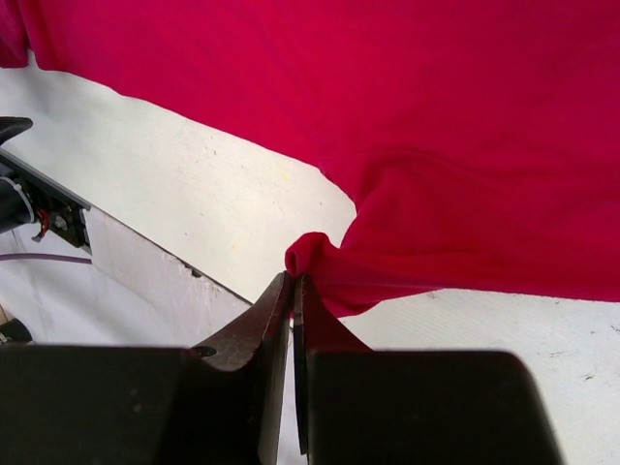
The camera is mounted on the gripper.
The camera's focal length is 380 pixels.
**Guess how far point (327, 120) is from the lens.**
about 228 millimeters

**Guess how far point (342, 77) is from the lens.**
about 213 millimeters

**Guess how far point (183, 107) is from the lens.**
about 285 millimeters

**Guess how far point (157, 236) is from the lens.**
about 387 millimeters

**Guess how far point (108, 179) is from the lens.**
about 386 millimeters

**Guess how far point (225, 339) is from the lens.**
about 81 millimeters

